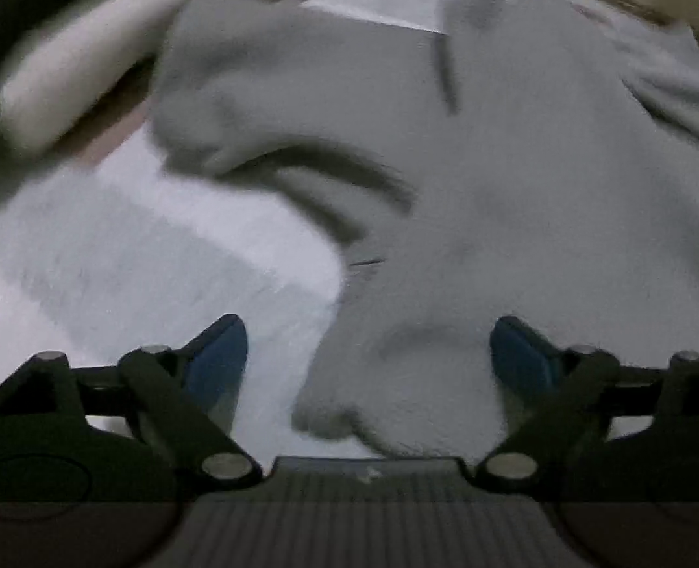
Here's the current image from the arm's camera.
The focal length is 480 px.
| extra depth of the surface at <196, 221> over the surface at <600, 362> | 9.5 cm |
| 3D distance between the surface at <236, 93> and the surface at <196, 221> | 6.0 cm |
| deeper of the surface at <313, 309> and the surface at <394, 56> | the surface at <394, 56> |
